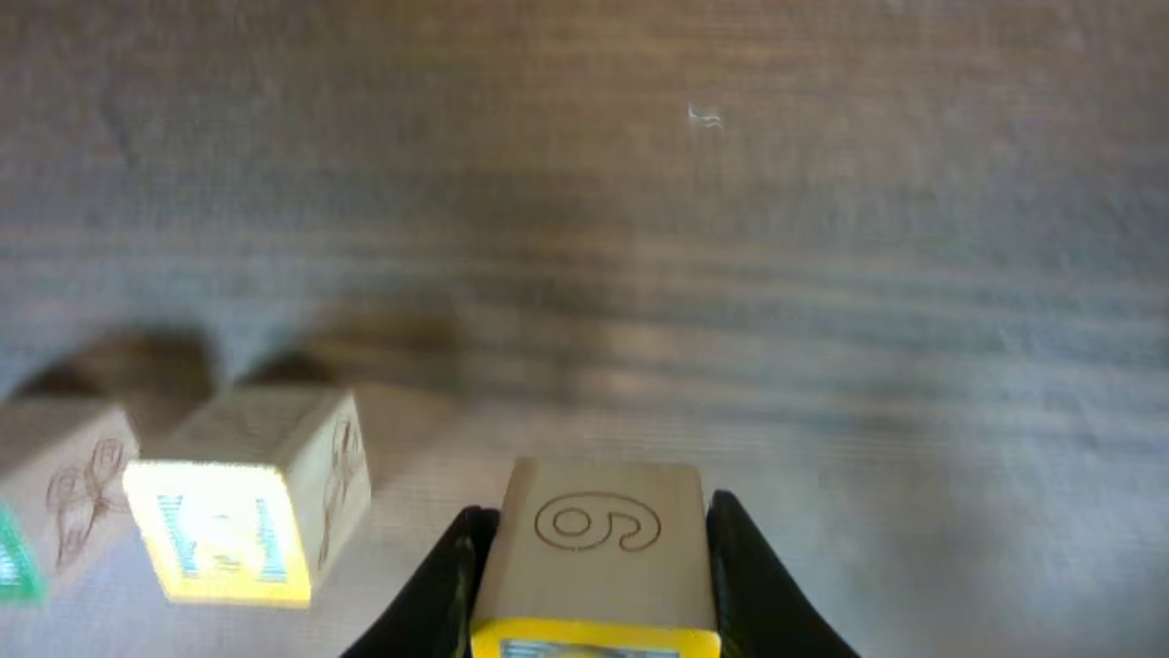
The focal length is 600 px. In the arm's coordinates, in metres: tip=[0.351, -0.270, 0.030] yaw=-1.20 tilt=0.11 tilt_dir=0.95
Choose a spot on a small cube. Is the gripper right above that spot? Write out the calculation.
Small cube: at (66, 435)
Where the gripper would land: (592, 425)
Error right in the picture ≈ -0.109 m
Error up in the picture ≈ 0.001 m
Picture right, in the arm's axes = (cos(yaw), sin(yaw)) = (cos(-1.20), sin(-1.20)) = (0.362, -0.932)
Picture up, in the arm's axes = (-sin(yaw), cos(yaw)) = (0.932, 0.362)
Move = error right × picture right + error up × picture up = -0.109 × (0.362, -0.932) + 0.001 × (0.932, 0.362) = (-0.039, 0.102) m
Goal = tip + move = (0.351, -0.270) + (-0.039, 0.102) = (0.312, -0.168) m
Distance to move = √((-0.039)² + 0.102²) = 0.109 m
Lined up (within 0.02 m)? 0.109 ≥ 0.02, so no
